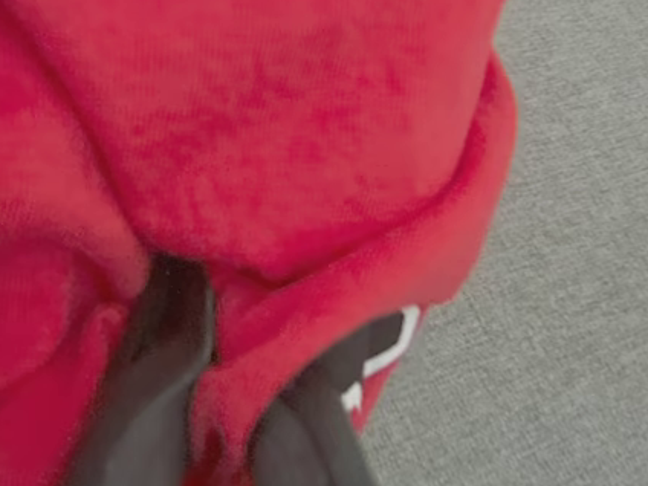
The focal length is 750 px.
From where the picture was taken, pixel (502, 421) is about 161 millimeters away.
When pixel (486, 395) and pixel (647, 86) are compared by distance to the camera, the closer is pixel (486, 395).
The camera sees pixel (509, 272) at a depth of 176 millimeters.
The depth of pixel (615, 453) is 164 millimeters.
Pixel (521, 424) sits 162 millimeters from the camera.
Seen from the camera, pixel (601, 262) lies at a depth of 184 millimeters.
